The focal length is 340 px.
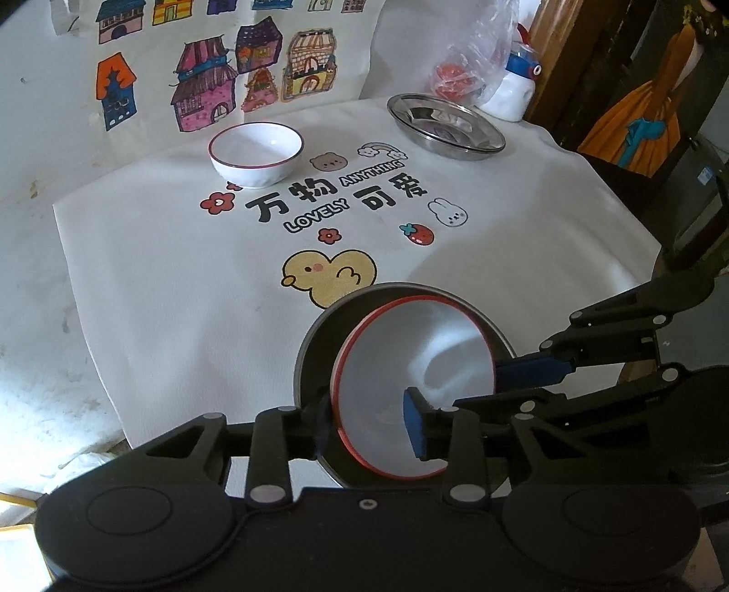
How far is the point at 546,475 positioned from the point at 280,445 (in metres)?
0.064

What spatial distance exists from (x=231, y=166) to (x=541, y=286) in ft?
0.985

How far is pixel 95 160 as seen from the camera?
24.6 cm

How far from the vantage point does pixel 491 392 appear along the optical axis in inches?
6.69

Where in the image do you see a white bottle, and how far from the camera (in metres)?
(515,91), 0.466 metres

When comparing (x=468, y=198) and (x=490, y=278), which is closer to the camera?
(x=490, y=278)

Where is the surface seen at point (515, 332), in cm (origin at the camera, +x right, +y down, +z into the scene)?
(12.1, 1.5, 26.2)

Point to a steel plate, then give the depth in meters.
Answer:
[315,364], 0.165 meters

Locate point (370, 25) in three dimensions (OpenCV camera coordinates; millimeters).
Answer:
(4, -401, 346)

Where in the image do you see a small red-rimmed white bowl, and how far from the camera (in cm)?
(256,155), 30.7 cm

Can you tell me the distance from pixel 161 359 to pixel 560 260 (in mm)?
381

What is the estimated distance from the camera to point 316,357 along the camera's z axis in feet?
0.543

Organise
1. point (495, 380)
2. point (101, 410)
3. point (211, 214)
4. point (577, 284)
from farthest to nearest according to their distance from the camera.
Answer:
point (101, 410), point (577, 284), point (211, 214), point (495, 380)

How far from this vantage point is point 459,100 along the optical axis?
0.496m

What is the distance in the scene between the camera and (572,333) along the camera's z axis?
0.151m

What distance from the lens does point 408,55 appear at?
0.435 metres

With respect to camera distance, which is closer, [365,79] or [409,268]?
[409,268]

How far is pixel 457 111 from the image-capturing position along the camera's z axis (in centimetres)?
43.4

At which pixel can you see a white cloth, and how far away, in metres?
[182, 273], 0.229 metres

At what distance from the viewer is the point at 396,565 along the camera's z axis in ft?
0.138

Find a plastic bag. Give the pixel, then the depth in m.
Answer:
(460, 68), 0.452 m

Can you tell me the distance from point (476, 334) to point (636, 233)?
48.9 cm
